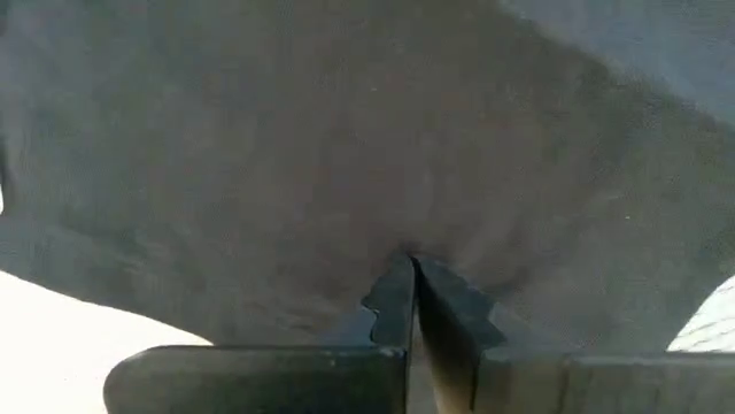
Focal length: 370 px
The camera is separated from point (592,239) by 11.7 centimeters.
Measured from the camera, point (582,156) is 10.9 centimeters away.
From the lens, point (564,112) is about 10.5 centimeters away.
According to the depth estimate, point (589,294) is 12.3 centimeters from the camera.
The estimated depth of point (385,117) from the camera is 10.4 centimeters.
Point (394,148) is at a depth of 10.6 centimeters.
